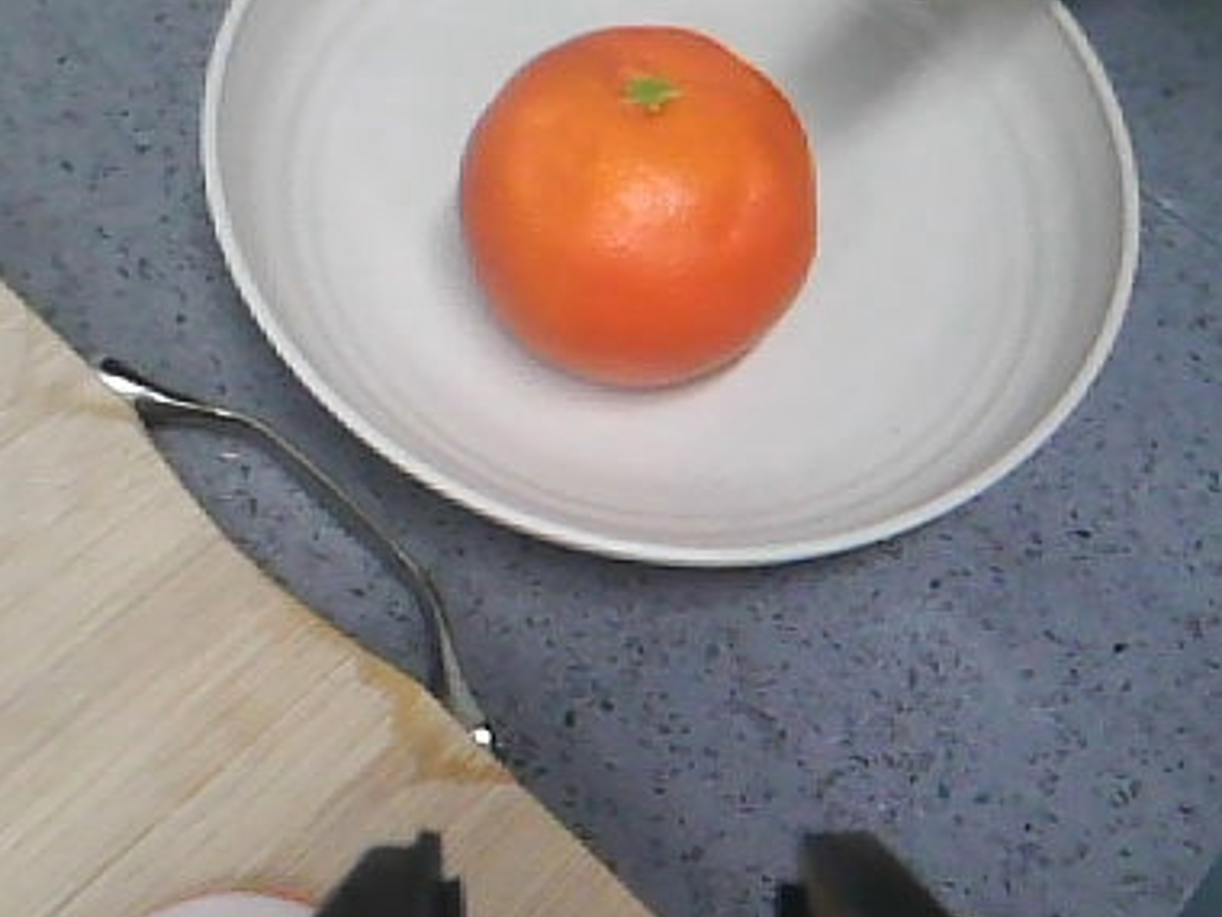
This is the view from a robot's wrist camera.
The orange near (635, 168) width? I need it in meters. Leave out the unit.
0.070
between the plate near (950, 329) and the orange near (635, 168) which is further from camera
plate
